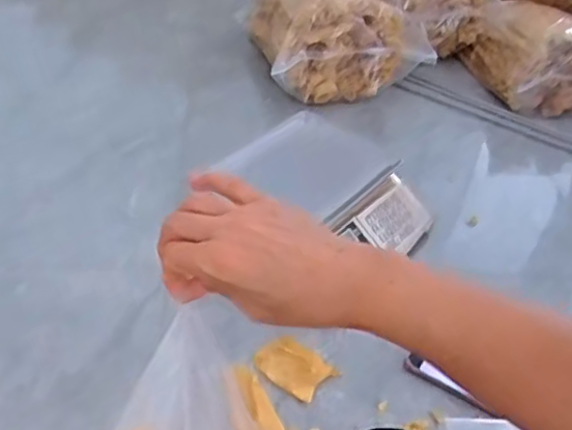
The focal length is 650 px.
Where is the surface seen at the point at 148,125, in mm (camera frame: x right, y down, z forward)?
(-283, -184, 1340)

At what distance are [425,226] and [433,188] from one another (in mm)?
156

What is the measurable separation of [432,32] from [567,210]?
652 millimetres

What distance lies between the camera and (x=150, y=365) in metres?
0.94

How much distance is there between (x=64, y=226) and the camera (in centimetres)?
112.3

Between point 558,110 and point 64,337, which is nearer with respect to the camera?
point 64,337

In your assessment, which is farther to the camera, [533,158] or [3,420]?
[533,158]

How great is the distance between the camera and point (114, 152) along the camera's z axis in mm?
1253

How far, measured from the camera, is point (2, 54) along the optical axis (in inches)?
59.39

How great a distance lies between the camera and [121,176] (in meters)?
1.21

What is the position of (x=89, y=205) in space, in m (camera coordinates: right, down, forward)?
(-0.351, -0.017, 1.160)

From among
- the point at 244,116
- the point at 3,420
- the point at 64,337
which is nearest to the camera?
the point at 3,420

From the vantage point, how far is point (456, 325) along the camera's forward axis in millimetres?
346

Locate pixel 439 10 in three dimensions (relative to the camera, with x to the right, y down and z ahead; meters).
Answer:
(0.414, -0.550, 1.740)

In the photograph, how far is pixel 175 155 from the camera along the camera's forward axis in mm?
1237

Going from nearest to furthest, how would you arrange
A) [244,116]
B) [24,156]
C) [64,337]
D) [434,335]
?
[434,335], [64,337], [24,156], [244,116]

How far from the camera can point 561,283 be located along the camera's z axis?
1.19 m

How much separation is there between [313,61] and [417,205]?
42.3 cm

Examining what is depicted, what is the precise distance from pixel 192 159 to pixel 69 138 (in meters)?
0.25

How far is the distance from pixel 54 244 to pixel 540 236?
88.6 cm

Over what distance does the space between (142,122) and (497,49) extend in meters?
0.90

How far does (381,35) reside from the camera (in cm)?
145.5

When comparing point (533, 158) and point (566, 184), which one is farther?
point (533, 158)
